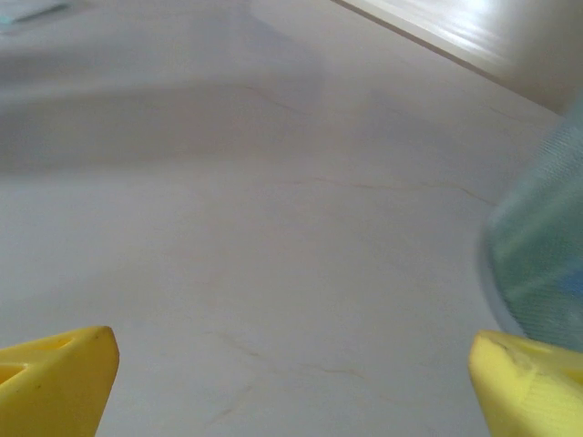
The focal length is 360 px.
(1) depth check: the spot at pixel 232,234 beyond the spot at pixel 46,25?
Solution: No.
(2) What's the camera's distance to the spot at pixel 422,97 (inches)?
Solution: 17.0 inches.
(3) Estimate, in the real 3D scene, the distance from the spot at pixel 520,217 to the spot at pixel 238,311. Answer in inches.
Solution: 7.8 inches.
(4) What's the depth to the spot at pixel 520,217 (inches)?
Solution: 9.4 inches.
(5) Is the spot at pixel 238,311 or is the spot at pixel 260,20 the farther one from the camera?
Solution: The spot at pixel 260,20.
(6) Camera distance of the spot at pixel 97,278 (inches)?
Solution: 9.4 inches.
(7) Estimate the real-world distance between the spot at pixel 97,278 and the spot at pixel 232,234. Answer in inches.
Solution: 3.8 inches.
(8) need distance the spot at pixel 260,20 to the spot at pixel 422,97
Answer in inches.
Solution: 10.6 inches.
